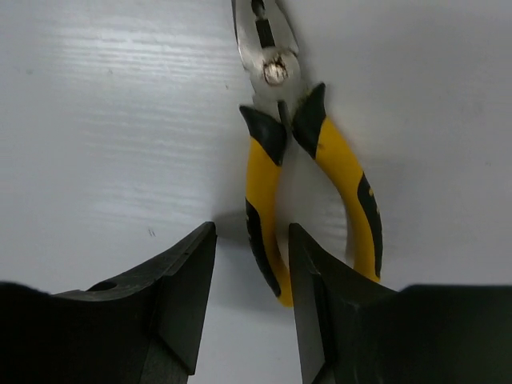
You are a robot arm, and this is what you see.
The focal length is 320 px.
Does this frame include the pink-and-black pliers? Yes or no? No.
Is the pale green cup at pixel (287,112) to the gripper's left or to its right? Can't see any pale green cup.
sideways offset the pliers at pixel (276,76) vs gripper 1.1cm right.
